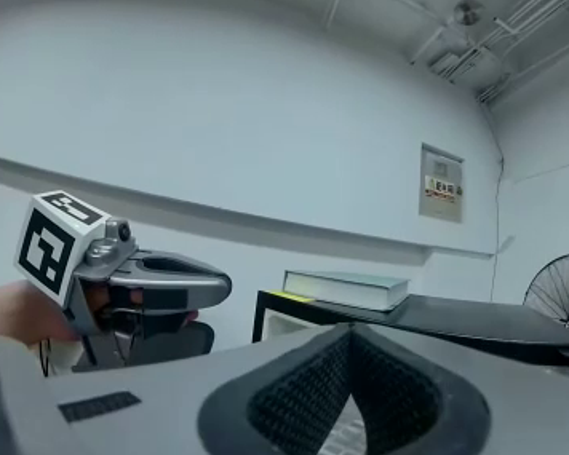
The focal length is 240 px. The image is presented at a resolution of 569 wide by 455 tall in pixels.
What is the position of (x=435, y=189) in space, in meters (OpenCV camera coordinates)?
(1.078, -0.273, 1.483)

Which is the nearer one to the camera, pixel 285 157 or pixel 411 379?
pixel 411 379

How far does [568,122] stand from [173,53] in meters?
2.812

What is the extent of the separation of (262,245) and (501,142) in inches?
87.38

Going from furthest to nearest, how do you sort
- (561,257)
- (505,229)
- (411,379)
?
(505,229) > (561,257) > (411,379)

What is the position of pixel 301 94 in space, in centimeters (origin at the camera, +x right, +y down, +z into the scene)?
(7.2, -84.5, 141.9)

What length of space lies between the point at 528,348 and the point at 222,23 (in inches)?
83.37

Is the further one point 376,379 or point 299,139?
point 299,139

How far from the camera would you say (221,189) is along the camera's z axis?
130.4 centimetres

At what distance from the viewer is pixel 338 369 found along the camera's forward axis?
97 millimetres

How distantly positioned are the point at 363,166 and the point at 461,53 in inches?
56.91

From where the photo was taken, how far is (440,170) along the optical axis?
1508 mm

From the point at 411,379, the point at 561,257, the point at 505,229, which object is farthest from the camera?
the point at 505,229

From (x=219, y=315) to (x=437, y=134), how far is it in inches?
77.79

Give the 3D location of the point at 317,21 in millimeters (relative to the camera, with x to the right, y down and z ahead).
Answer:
(155, -1612, 1512)

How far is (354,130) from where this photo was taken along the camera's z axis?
4.730ft

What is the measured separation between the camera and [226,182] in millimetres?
1310

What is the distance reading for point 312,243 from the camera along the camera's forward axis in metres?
1.492

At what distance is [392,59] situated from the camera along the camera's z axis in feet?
5.126

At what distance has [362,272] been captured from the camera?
1512mm

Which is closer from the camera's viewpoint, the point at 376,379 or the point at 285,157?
the point at 376,379

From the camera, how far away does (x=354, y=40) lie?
1530 mm

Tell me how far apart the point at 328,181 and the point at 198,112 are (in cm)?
85.4
